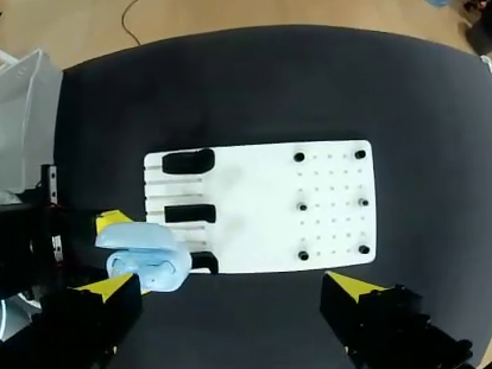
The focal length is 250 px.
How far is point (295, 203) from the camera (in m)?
0.297
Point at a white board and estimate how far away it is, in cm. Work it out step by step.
Position in the image: (258, 188)
Edge pixels: (257, 145), (264, 272)
Size in pixels = sqrt((264 - 257)^2 + (272 - 145)^2) = 127 px
Physical size ≈ 15.7 cm
Depth = focal length * physical size / size in pixels = 250 * 15.7 / 127 = 30.9 cm
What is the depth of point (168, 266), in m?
0.128
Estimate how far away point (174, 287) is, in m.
0.129
